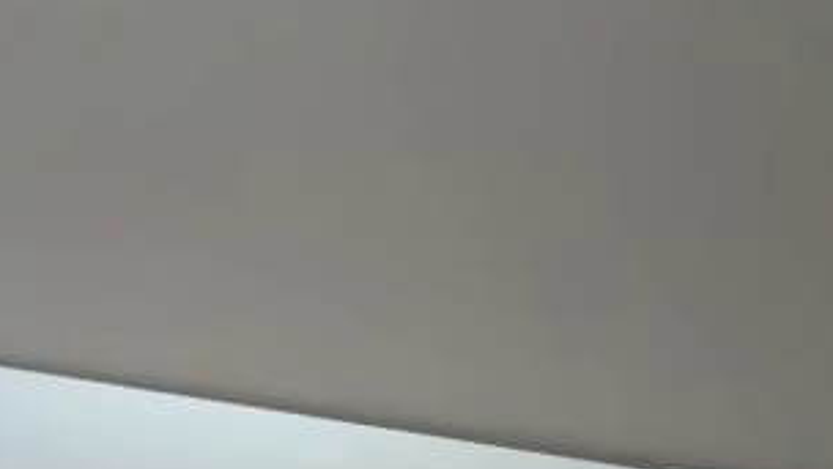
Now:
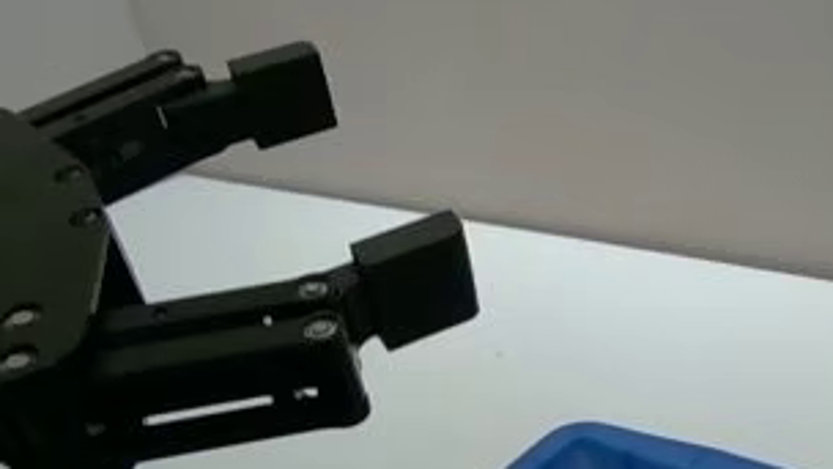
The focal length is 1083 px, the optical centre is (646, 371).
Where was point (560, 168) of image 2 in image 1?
[101, 318]
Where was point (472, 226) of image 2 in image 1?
[11, 372]
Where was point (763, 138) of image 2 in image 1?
[289, 295]
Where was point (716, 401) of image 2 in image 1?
out of view
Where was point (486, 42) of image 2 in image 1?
[22, 197]
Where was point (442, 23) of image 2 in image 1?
out of view
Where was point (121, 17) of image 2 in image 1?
out of view
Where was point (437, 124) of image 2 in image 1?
out of view
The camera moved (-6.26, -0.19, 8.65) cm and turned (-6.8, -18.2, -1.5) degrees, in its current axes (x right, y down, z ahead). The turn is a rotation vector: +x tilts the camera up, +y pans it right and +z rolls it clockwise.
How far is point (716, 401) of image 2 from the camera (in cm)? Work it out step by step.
Same point in image 1: out of view, so can't triangulate
Estimated depth ≈ 49.5 cm
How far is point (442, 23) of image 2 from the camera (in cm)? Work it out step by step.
Same point in image 1: out of view, so can't triangulate
Estimated depth ≈ 65.1 cm
